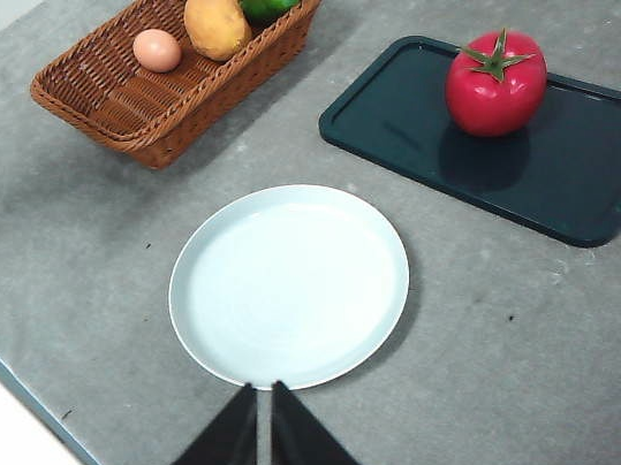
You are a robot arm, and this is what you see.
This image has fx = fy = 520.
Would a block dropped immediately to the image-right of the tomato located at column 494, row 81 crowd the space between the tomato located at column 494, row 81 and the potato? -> No.
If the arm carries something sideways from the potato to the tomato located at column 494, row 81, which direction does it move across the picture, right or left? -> Right.
